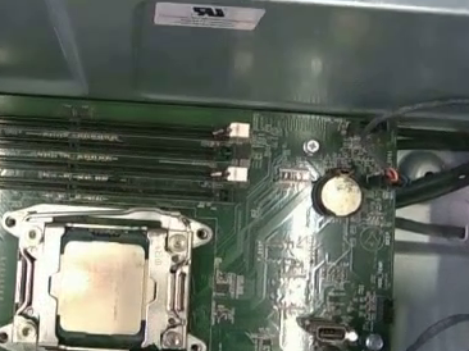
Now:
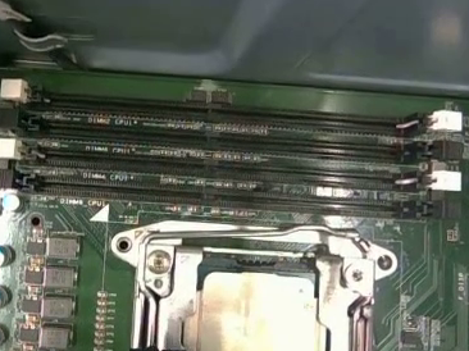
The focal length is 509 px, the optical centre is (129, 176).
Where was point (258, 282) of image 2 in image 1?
[104, 248]
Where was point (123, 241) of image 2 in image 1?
[11, 219]
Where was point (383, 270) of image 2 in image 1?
[202, 240]
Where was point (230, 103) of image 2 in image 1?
[90, 116]
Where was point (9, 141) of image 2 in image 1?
out of view
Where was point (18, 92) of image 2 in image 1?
out of view
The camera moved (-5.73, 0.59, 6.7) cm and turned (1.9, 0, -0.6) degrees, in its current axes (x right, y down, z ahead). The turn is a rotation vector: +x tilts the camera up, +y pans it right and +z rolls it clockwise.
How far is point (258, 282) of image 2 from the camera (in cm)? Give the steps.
In image 1: (104, 248)
Lens distortion: small
Corrected for the turn = (104, 248) rotated by (-1.9, 0, 0.6) degrees = (103, 265)
Shift in x = 103 - 258 = -155 px
Pixels from centre = 103 - 129 = -26 px
Depth = (focal length * move right - pixels from centre * move ahead) / shift = (509 * (-5.73) - (-26) * 6.7) / (-155) = (-2916.57 - (-174.2)) / (-155) = -2742.37 / (-155) = 17.7 cm
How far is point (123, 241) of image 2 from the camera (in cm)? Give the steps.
In image 1: (11, 219)
Lens distortion: small
Corrected for the turn = (11, 219) rotated by (-1.9, 0, 0.6) degrees = (10, 235)
Shift in x = 10 - 123 = -113 px
Pixels from centre = 10 - 129 = -119 px
Depth = (focal length * move right - pixels from centre * move ahead) / shift = (509 * (-5.73) - (-119) * 6.7) / (-113) = (-2916.57 - (-797.3)) / (-113) = -2119.27 / (-113) = 18.8 cm
